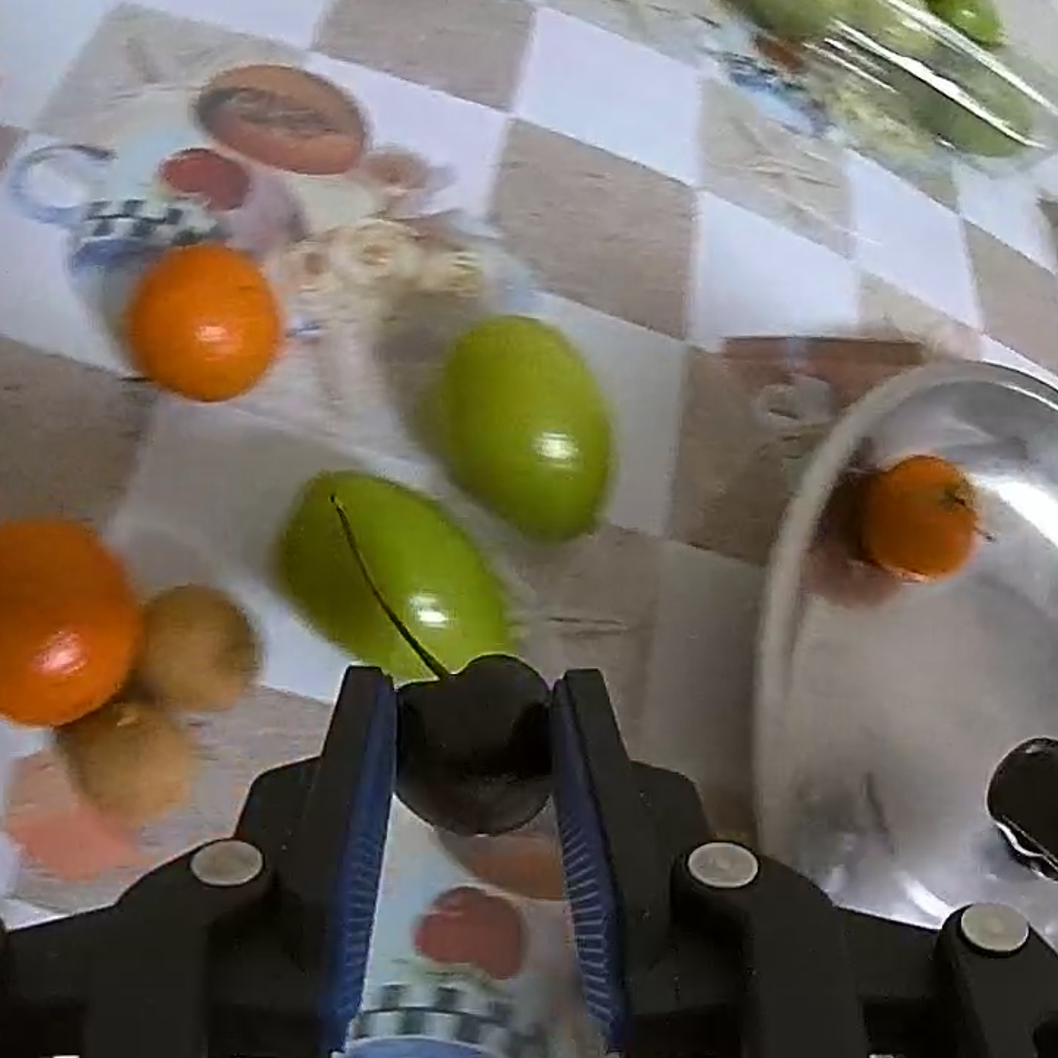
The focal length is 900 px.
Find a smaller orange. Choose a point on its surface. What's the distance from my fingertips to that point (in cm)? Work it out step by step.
Where the fingertips would meet: at (460, 689), depth ≈ 13.1 cm
Smaller orange: at (205, 320), depth ≈ 18.8 cm
Forward = object depth - fingertip depth = 18.8 - 13.1 = 5.7 cm
Right of the fingertips ≈ -5.5 cm
Down from the fingertips ≈ -6.4 cm
Distance = √(forward² + right² + down²) = √(5.7² + (-5.5)² + (-6.4)²) = 10.2 cm
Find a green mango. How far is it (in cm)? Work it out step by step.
Pixel: (416, 551)
Edges: (347, 650), (448, 516)
Apparent size = √((448 - 347)² + (650 - 516)²) = 168 px
Actual size ≈ 3.4 cm
Distance from the camera = focal length · actual size / apparent size = 900 · 3.4 / 168 = 18.2 cm
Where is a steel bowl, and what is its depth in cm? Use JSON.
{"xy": [897, 690], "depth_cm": 23.8}
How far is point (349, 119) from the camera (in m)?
0.26
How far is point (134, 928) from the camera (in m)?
0.07
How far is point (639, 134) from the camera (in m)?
0.29
